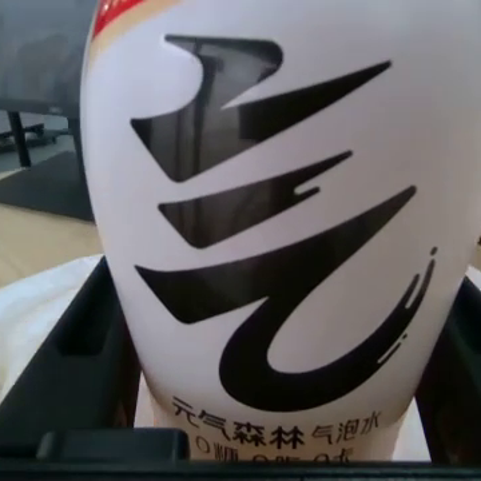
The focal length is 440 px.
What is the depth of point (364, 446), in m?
0.086
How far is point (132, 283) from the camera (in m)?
0.074
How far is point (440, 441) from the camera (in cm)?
8.3
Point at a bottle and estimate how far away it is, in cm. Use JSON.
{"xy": [294, 154], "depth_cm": 5.5}
